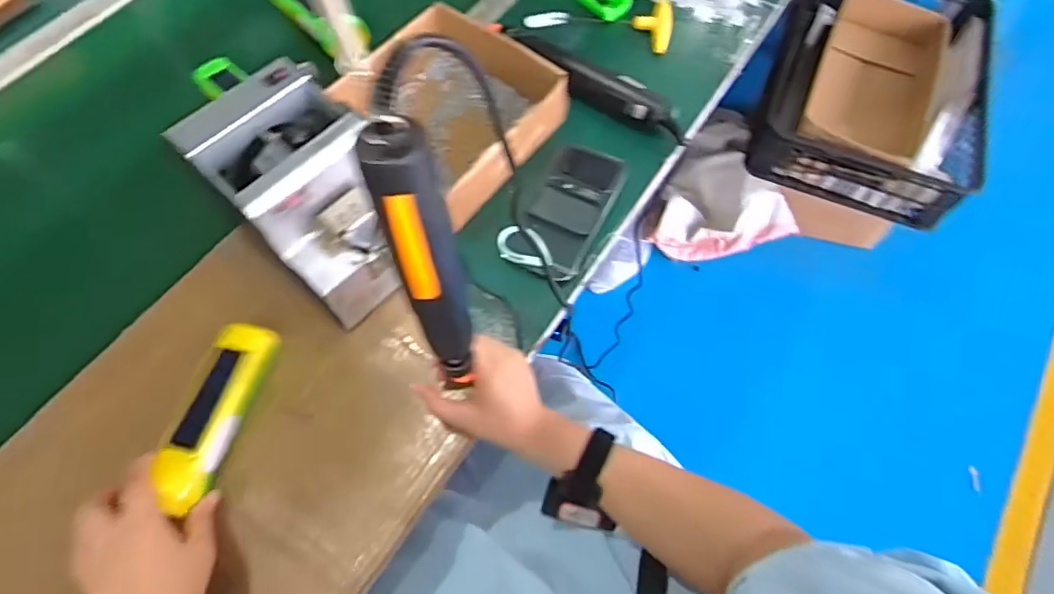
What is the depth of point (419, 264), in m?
0.326
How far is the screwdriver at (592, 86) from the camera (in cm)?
65.7
